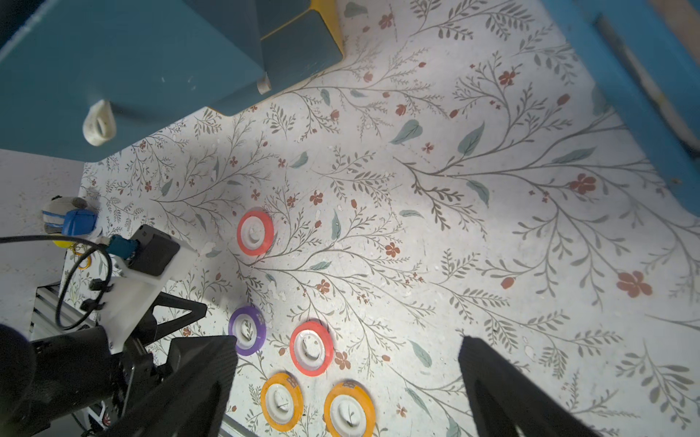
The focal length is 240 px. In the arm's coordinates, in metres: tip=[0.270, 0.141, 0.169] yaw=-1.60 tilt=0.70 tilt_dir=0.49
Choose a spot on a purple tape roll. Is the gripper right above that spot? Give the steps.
Purple tape roll: at (246, 323)
Spot straight below the gripper: (411, 290)
Error right in the image: about -0.210 m
Error up in the image: about -0.053 m
Image right, in the arm's axes = (cos(yaw), sin(yaw)) = (cos(-1.60), sin(-1.60)) = (-0.029, -1.000)
Image up, in the arm's axes = (-sin(yaw), cos(yaw)) = (1.000, -0.029)
Move = error right * image right + error up * image up = -0.210 * (-0.029, -1.000) + (-0.053) * (1.000, -0.029) = (-0.047, 0.212) m
New position = tip + move = (0.270, 0.141) + (-0.047, 0.212) = (0.223, 0.353) m
Distance to move = sqrt((-0.047)^2 + 0.212^2) = 0.217 m
Lined up (within 0.02 m)? 0.217 >= 0.02, so no
